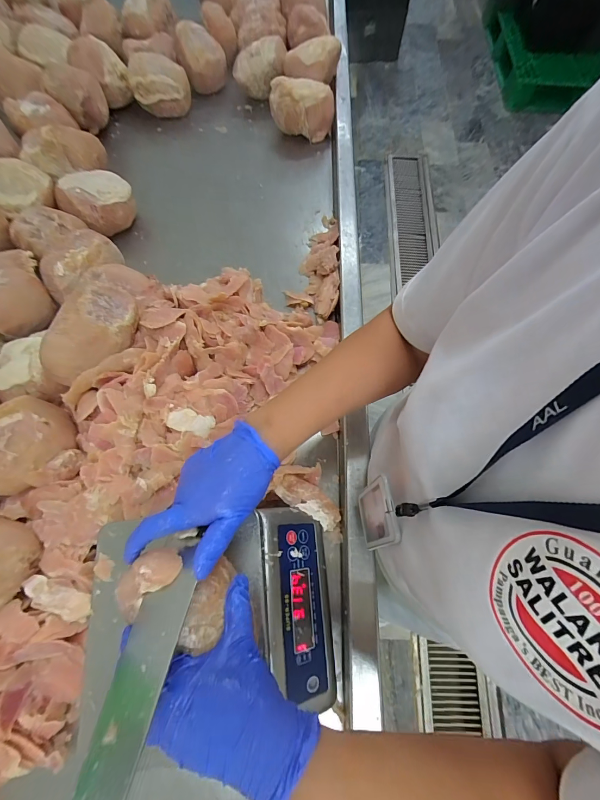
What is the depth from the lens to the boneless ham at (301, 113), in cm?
77.9
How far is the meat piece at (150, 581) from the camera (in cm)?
29.0
